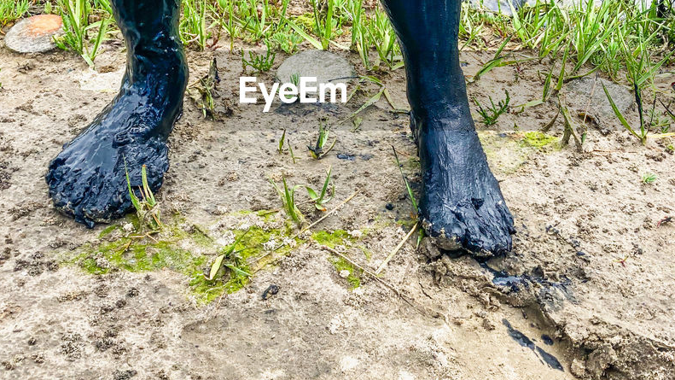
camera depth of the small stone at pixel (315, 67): 4.1 feet.
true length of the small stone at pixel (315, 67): 0.3 feet.
